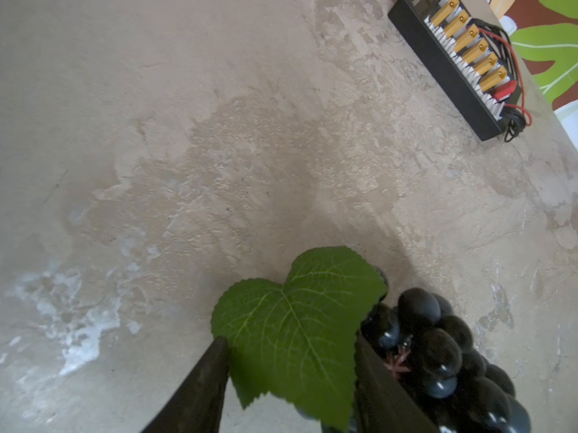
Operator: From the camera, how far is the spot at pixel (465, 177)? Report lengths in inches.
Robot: 8.2
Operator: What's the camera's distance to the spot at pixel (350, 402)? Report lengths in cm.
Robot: 6.8
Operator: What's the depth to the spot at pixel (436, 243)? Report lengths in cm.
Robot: 18.5
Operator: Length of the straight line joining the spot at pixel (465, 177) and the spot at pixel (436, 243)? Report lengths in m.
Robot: 0.069
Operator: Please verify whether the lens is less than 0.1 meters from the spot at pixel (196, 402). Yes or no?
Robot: yes
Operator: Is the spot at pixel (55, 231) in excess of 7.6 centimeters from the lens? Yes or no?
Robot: yes
